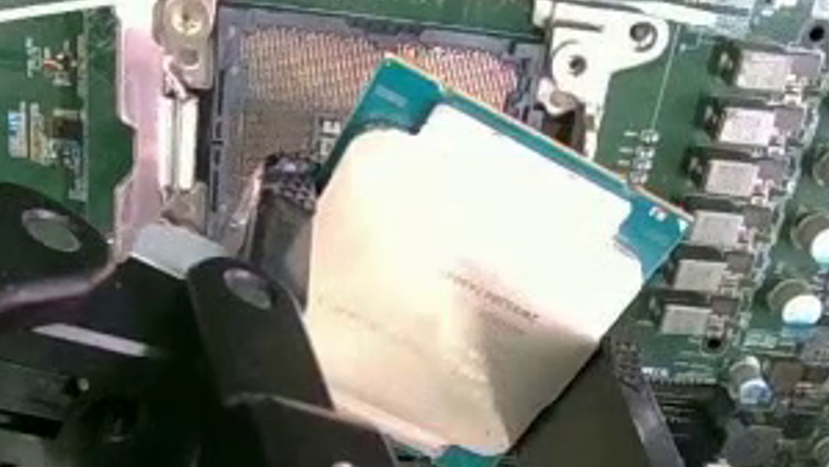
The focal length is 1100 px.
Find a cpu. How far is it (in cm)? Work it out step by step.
Position in the image: (471, 286)
Edges: (315, 203), (590, 352)
Size in pixels = sqrt((590 - 315)^2 + (352 - 203)^2) = 313 px
True size: about 4.4 cm
Depth = focal length * true size / size in pixels = 1100 * 4.4 / 313 = 15.5 cm
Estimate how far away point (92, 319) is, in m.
0.11
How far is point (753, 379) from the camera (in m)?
0.23
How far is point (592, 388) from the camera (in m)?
0.15
